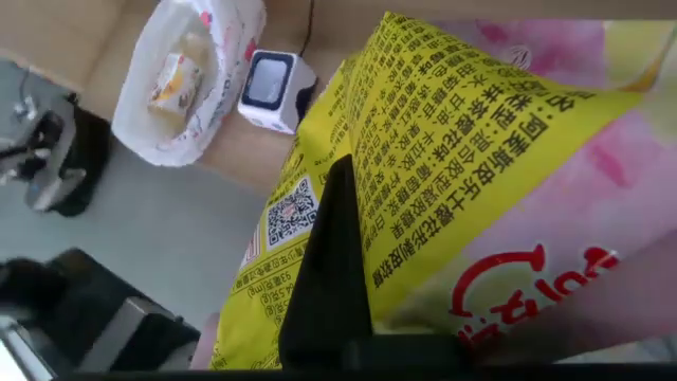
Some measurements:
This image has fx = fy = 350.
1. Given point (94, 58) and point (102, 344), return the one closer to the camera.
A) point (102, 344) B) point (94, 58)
A
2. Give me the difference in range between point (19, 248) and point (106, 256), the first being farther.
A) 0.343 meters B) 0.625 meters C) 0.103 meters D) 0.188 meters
A
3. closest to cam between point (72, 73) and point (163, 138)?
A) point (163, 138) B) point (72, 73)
A
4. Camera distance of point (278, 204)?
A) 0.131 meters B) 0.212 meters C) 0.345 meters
A
